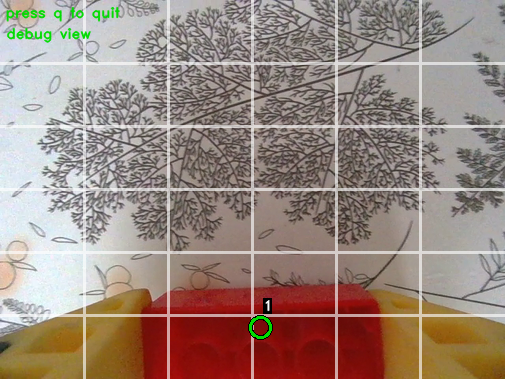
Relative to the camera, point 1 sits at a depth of 8.4 cm.
